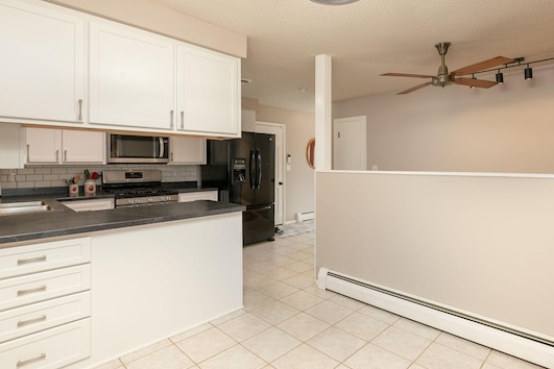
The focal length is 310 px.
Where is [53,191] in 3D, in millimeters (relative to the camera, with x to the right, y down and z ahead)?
(-2648, 71, 3810)

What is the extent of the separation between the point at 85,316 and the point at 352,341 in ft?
5.86

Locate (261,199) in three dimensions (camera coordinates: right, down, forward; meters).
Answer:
(-0.24, 0.24, 5.00)

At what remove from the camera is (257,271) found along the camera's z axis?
3761mm

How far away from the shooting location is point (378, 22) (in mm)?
2519

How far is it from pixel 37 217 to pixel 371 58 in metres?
3.43

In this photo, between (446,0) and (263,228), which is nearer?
(446,0)

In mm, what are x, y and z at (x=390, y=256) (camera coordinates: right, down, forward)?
(1054, 665, 2810)

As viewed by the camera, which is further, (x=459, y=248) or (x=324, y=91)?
(x=324, y=91)

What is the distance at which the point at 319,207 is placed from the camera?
3.43 m

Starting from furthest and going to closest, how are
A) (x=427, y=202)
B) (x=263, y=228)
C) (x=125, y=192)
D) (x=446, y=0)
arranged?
(x=263, y=228), (x=125, y=192), (x=427, y=202), (x=446, y=0)

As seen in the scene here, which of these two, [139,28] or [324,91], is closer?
[139,28]

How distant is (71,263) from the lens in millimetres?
1920

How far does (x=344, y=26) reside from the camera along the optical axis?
8.56 ft

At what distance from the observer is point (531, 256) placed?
205 centimetres

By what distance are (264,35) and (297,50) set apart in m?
0.49

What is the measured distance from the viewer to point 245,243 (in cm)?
488

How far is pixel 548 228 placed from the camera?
1.97 meters

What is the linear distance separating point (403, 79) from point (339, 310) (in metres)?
3.31

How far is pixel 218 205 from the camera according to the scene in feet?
8.88

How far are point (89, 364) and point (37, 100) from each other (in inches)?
65.9

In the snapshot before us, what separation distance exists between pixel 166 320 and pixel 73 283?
70 centimetres

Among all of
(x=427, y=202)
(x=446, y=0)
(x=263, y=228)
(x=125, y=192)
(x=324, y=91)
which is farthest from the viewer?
(x=263, y=228)
